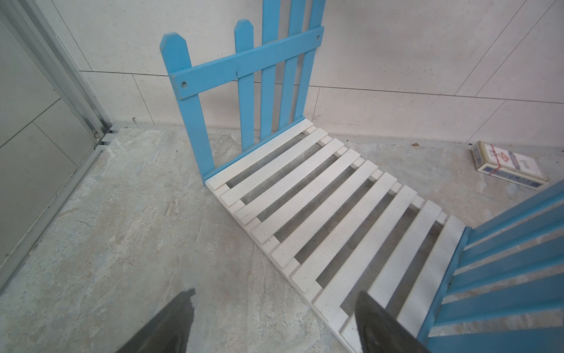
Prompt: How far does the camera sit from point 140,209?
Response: ~25.6 centimeters

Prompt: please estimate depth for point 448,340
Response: ~15.3 centimeters

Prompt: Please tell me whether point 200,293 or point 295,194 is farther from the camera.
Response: point 295,194

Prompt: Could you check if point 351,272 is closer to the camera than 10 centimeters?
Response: no

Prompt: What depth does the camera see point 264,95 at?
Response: ~26.3 centimeters

